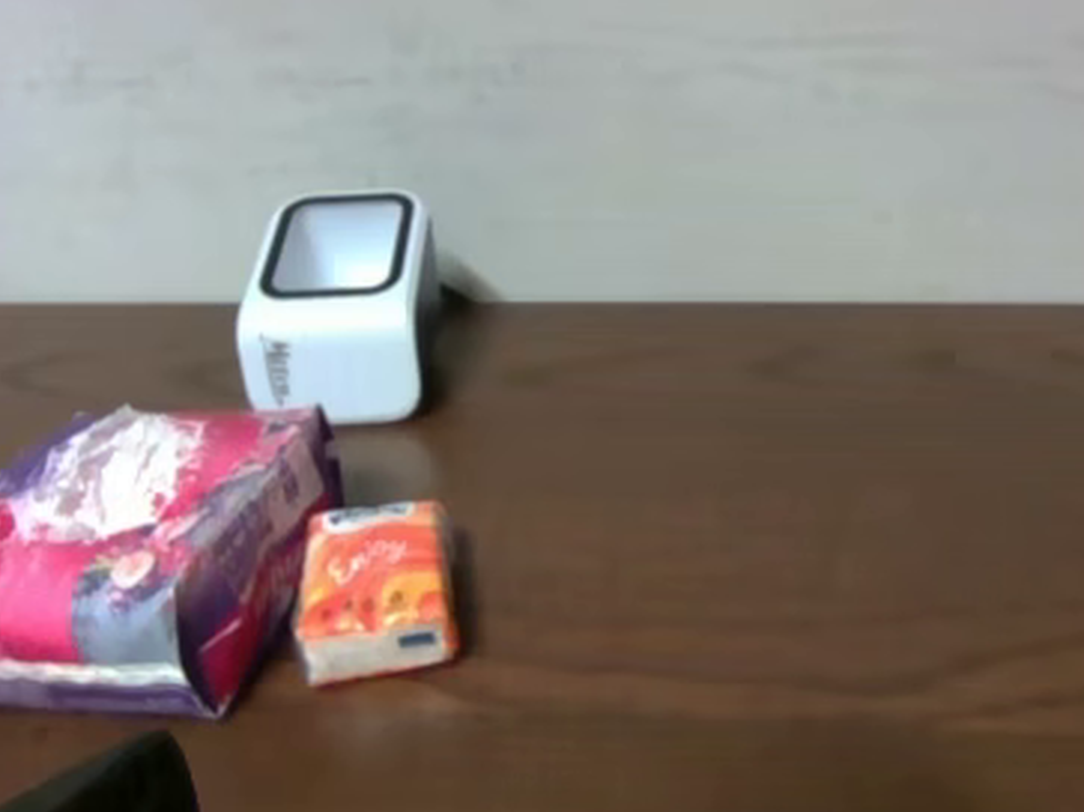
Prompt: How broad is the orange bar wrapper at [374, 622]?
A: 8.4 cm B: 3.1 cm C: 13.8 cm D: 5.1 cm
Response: D

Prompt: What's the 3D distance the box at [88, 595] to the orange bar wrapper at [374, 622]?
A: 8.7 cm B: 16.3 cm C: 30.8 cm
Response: A

